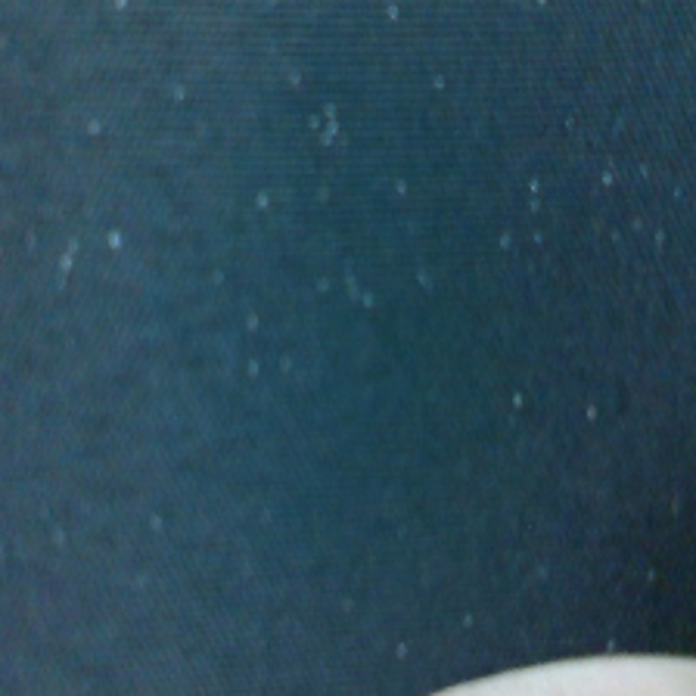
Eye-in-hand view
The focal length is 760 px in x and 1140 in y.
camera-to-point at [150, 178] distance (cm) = 6.6
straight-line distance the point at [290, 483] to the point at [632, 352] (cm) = 3.2
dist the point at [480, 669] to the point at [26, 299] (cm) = 4.5
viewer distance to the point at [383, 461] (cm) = 6.9
